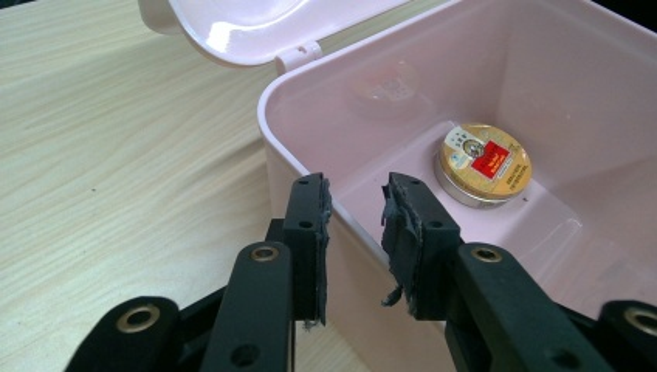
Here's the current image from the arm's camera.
Q: Is the round tin small enough across to fit a 5 inches opening?
A: yes
Q: The round tin or the lid at column 242, row 30, farther from camera?
A: the round tin
Q: What's the straight distance from the round tin at column 482, row 166 over to the lid at column 242, row 30?
A: about 7.5 inches
